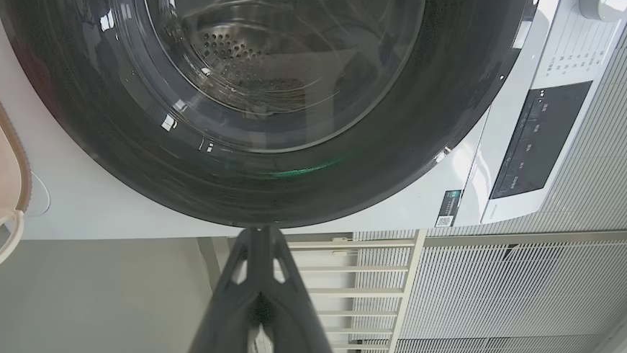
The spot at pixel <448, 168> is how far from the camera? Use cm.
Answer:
49.2 centimetres.
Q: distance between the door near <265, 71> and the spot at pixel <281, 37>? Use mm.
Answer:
43 millimetres.
